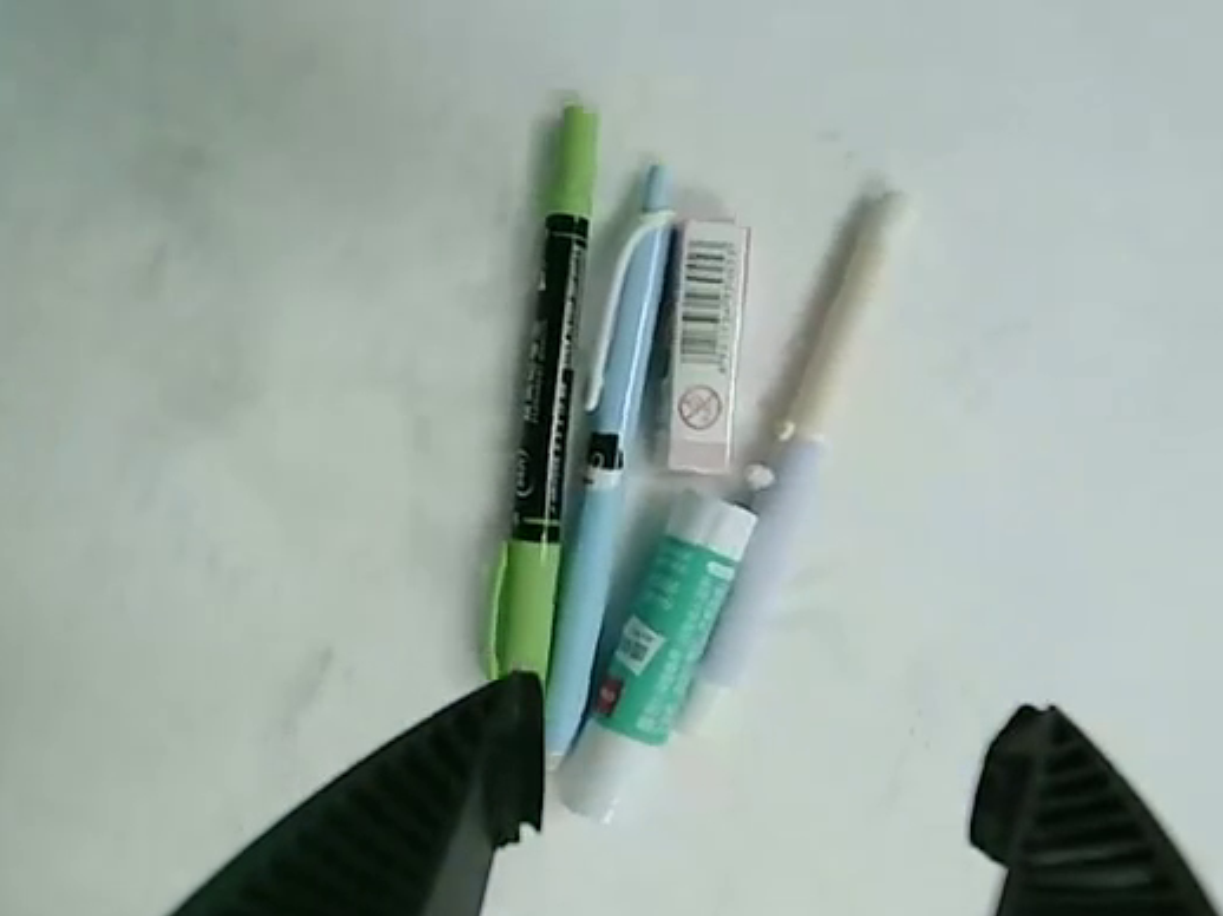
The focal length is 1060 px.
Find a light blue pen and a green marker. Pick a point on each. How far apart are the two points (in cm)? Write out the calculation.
Light blue pen: pixel (617, 383), depth ≈ 25.3 cm
Green marker: pixel (527, 572), depth ≈ 24.9 cm
Gap in the image plane ≈ 5.0 cm
Depth gap = 25.3 - 24.9 = 0.4 cm
Total distance = sqrt(gap in the image plane^2 + depth gap^2) = sqrt(5.0^2 + 0.4^2) = 5.0 cm
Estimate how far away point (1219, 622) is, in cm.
29.1
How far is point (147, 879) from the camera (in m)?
0.25
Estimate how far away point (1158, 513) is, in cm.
28.5
